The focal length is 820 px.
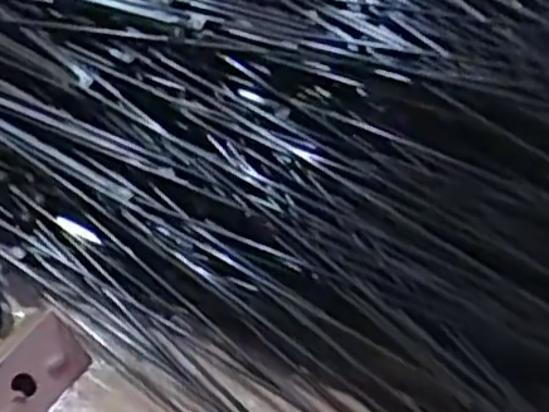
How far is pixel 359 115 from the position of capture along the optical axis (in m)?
0.459

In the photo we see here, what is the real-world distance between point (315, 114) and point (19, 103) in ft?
0.551

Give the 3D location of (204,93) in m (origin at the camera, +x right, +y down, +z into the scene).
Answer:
(-0.040, -0.062, 0.461)

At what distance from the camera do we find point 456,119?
0.427 m

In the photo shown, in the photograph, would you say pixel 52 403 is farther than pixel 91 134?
No

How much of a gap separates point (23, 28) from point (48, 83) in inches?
1.52

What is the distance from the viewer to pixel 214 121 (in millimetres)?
454

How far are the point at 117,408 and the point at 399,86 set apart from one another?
21.9cm

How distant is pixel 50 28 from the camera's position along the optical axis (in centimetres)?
46.8

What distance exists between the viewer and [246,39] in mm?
472

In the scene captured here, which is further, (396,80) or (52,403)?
(396,80)

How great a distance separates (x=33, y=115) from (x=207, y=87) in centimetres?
10.0

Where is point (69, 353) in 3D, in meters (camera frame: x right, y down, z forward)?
(-0.105, 0.075, 0.406)

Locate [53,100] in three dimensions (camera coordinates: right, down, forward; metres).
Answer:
(-0.127, -0.061, 0.462)

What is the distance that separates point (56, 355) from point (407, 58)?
240 mm

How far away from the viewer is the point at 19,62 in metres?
0.468

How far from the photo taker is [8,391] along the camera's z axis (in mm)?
380

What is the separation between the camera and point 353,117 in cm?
45.7

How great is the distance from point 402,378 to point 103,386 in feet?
1.917

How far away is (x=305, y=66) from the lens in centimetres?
46.4
